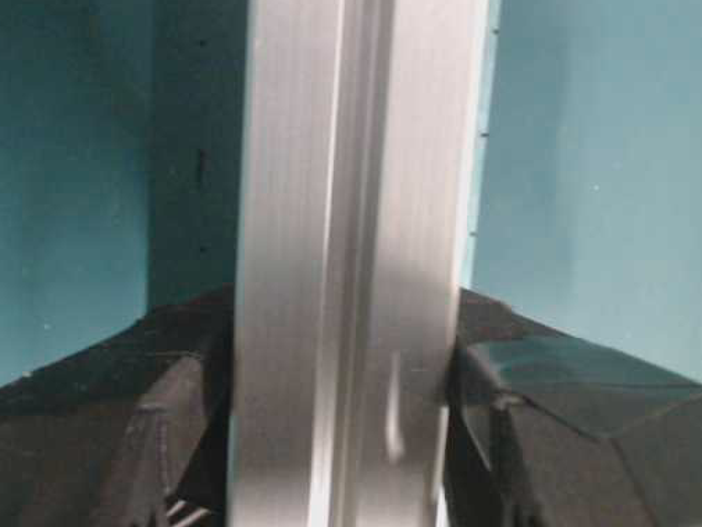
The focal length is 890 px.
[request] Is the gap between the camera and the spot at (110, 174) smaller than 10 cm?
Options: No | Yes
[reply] No
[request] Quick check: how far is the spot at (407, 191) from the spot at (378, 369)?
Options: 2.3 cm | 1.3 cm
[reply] 2.3 cm
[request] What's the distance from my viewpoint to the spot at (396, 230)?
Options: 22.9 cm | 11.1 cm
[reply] 11.1 cm
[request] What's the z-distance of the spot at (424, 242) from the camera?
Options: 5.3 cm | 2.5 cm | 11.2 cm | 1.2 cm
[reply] 11.2 cm
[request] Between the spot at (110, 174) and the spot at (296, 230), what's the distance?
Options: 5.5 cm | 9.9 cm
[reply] 5.5 cm
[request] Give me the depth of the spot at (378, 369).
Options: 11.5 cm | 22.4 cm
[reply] 11.5 cm
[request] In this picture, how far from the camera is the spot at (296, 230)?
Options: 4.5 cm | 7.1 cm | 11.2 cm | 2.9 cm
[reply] 11.2 cm
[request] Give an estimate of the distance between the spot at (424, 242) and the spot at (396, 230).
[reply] 0.4 cm
